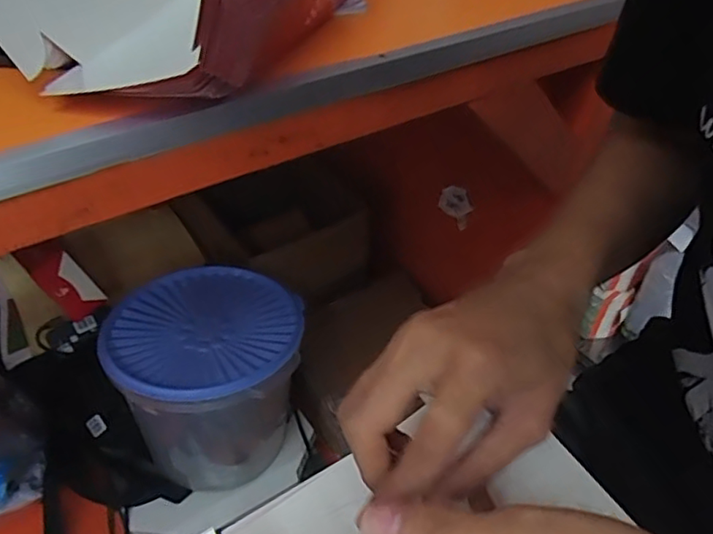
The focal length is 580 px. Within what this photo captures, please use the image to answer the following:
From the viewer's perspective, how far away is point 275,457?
82.9 cm

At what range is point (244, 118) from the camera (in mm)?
365

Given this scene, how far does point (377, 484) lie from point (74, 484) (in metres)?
0.713

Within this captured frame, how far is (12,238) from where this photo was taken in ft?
1.063

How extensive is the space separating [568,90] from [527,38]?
101 mm

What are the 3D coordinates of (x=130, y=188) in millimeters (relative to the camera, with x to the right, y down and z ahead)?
(-135, -47, 345)

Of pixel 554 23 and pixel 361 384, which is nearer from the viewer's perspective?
pixel 361 384

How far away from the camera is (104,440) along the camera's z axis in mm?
831

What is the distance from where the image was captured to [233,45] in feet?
1.038

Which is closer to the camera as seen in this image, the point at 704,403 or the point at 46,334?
the point at 704,403

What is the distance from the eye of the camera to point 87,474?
80.8 centimetres

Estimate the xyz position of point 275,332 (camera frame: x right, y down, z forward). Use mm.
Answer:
(-104, 83, 738)

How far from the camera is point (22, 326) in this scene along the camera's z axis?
94.5 centimetres

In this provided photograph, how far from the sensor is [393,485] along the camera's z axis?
0.244 m

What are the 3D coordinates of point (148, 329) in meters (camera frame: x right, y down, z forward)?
(-0.258, 0.078, 0.718)

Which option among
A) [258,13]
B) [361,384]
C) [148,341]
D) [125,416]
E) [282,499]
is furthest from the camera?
[125,416]

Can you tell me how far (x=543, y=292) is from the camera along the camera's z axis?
0.921ft

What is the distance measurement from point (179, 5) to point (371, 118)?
0.324 m

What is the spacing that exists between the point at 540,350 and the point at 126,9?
0.534 meters

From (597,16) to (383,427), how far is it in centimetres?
43.6

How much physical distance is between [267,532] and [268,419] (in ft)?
1.763

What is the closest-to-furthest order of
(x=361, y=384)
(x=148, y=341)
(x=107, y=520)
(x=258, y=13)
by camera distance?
(x=361, y=384) < (x=258, y=13) < (x=148, y=341) < (x=107, y=520)

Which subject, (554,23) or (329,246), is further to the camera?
(329,246)
